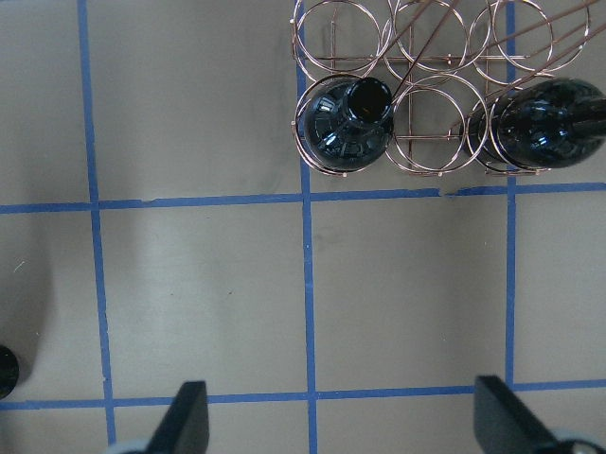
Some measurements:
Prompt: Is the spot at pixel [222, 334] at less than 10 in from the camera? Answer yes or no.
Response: no

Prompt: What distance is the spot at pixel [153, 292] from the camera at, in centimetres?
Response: 51.4 cm

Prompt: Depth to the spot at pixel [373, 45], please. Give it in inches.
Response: 19.2 in

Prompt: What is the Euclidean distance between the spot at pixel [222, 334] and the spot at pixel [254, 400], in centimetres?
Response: 9.0 cm

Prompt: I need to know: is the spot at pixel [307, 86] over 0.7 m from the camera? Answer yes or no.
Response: no

